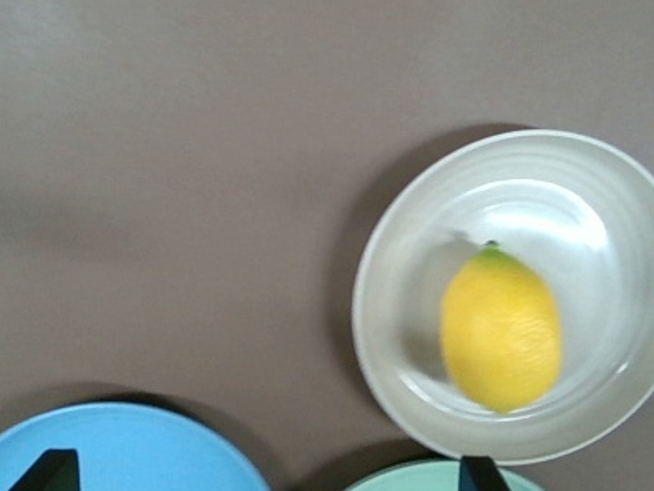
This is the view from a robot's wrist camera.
Would a gripper entering from the left border of the photo reach the lemon sooner than one entering from the right border?
No
Gust hitting the lemon on its centre-facing side: would it move right or left in the photo?
Right
